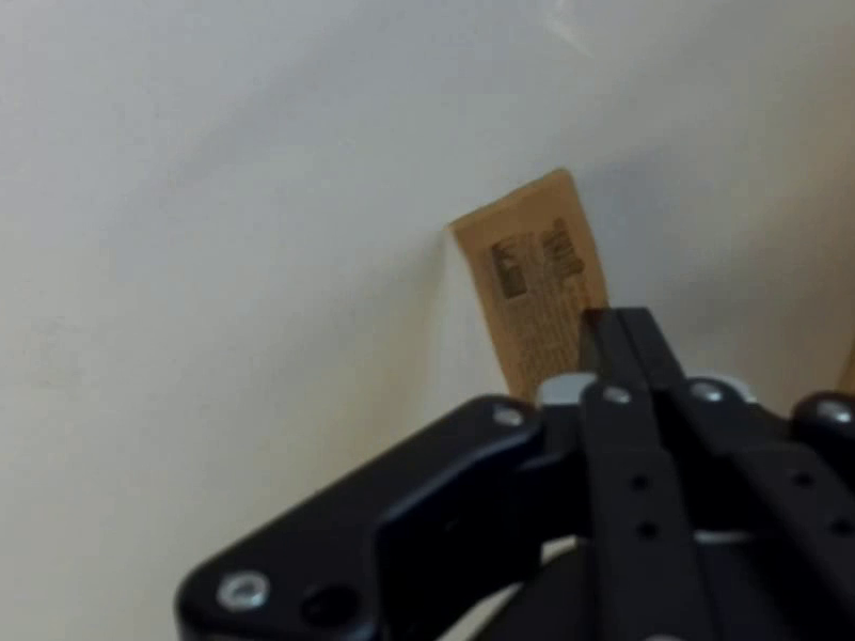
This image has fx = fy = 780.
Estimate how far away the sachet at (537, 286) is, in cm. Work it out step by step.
Physical size ~ 3.1 cm
Edges: (481, 308), (600, 264)
Apparent size = sqrt((600 - 481)**2 + (308 - 264)**2) = 127 px
Depth = focal length * physical size / apparent size = 780 * 3.1 / 127 = 19.0 cm
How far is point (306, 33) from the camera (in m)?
0.192
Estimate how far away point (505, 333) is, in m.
0.189
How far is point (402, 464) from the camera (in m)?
0.108
